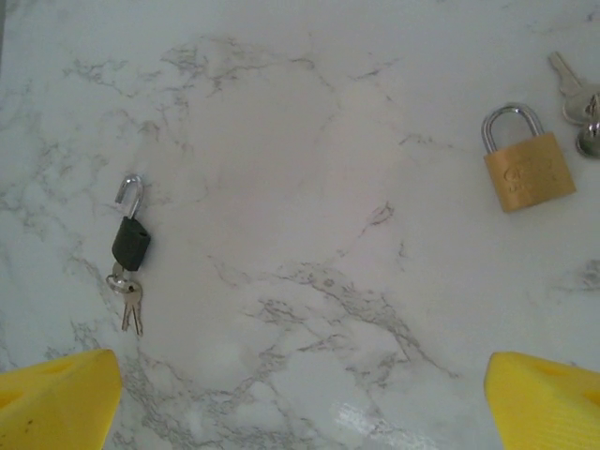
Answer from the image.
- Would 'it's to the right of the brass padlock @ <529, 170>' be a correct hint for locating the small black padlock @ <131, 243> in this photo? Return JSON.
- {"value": "no"}
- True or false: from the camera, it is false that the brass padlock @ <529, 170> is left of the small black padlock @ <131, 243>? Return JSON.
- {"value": "true"}
